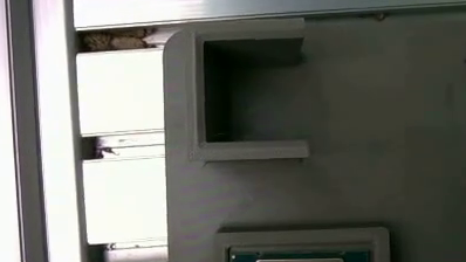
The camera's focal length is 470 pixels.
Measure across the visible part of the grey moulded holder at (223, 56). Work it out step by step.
Actual size ≈ 3.8 cm
Edges: (233, 23), (238, 159)
Size in the image = √((238 - 233)² + (159 - 23)²) = 136 px
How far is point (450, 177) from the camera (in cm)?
16.5
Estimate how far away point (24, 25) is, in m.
0.174
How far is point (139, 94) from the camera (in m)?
0.172
